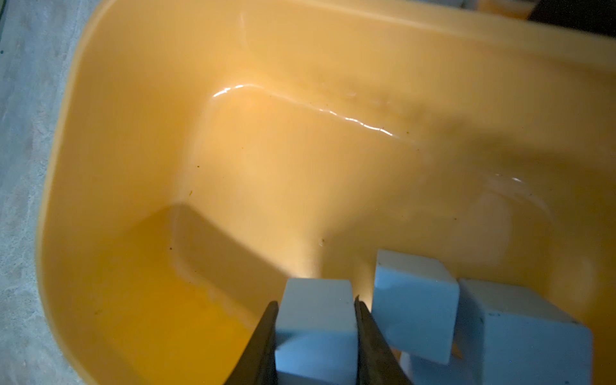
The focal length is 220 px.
1. how much deeper in the frame is the surface at (70, 271) than the surface at (400, 312)
In mm, please. Answer in a sentence.
From the camera, the surface at (70, 271) is more distant than the surface at (400, 312) by 25 millimetres.
2. Does the surface at (502, 323) lie farther from the camera than the surface at (357, 168)?
No
3. What's the depth to the surface at (413, 287)? In mm, please. Answer in a sentence.
In this image, the depth of the surface at (413, 287) is roughly 84 millimetres.
4. Using depth, how far is the surface at (81, 87) from the surface at (413, 287)? In mm, please. Answer in a sentence.
Measured in 3D, the distance from the surface at (81, 87) to the surface at (413, 287) is 164 millimetres.
5. What's the depth of the surface at (540, 188) in this frame? In mm, please. Answer in a sentence.
The distance between the lens and the surface at (540, 188) is 91 millimetres.
6. how far is the surface at (540, 188) from the surface at (502, 323) in real life
In mm, please. Answer in a sentence.
A string stretched from the surface at (502, 323) to the surface at (540, 188) would measure 55 millimetres.
7. How far do you reckon the surface at (400, 312) is from the surface at (70, 271)? In mm, please. Answer in a sentence.
The estimated distance from the surface at (70, 271) to the surface at (400, 312) is 161 millimetres.
